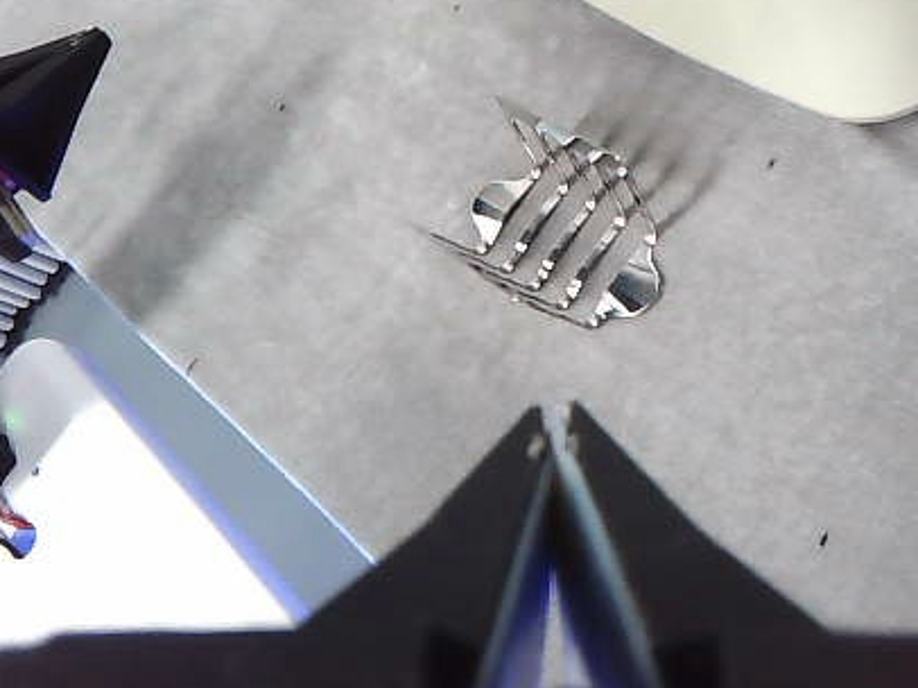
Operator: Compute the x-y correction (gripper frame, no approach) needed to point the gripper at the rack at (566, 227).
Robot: 0.5 cm right, then 10.5 cm down.
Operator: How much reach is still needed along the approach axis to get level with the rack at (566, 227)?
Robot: 35.9 cm.
